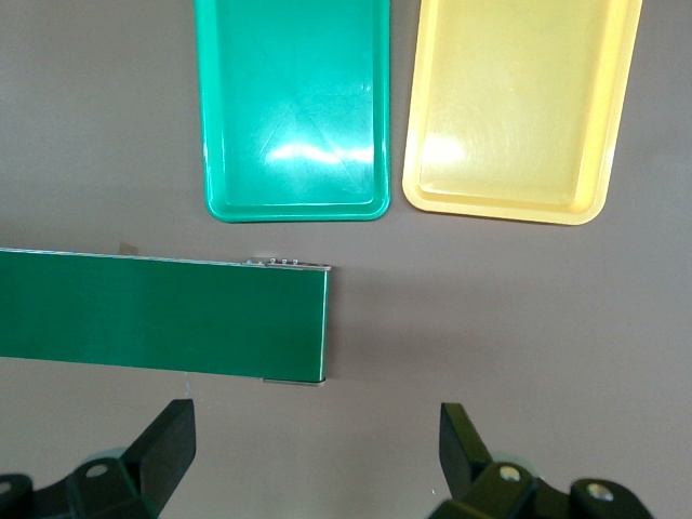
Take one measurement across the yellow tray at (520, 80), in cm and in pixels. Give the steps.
Actual span ~ 26.5 cm
Opposite edges: (412, 92), (619, 114)
Span in pixels = sqrt((619 - 412)**2 + (114 - 92)**2) = 208 px
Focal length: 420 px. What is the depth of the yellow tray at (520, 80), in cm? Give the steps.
Distance = focal length * actual span / span in pixels = 420 * 26.5 / 208 = 53.5 cm
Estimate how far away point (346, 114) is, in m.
0.570
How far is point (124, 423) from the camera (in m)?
0.656
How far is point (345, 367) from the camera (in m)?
0.621
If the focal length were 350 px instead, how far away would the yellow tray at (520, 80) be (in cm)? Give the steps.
Distance = focal length * actual span / span in pixels = 350 * 26.5 / 208 = 44.6 cm
